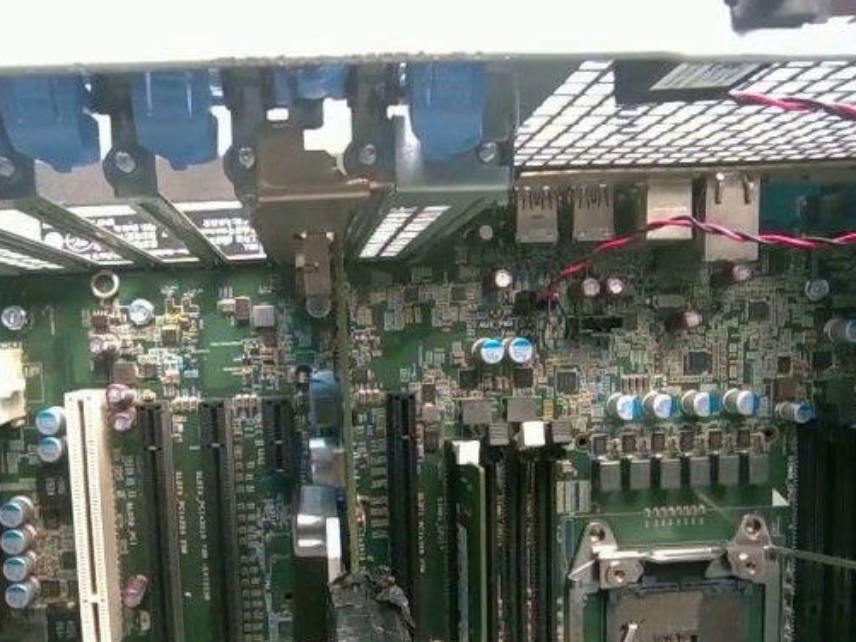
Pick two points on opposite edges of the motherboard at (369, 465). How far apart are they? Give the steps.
True size ≈ 27.3 cm
Endpoints: (1, 450), (794, 484)
Apparent size = √((794 - 1)² + (484 - 450)²) = 794 px
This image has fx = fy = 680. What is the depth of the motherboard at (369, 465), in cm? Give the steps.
Distance = focal length · true size / apparent size = 680 · 27.3 / 794 = 23.4 cm
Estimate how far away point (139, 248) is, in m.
0.189
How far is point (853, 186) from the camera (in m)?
0.211
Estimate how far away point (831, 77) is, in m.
0.111
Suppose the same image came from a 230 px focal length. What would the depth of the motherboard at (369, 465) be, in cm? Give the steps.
Distance = focal length · true size / apparent size = 230 · 27.3 / 794 = 7.9 cm
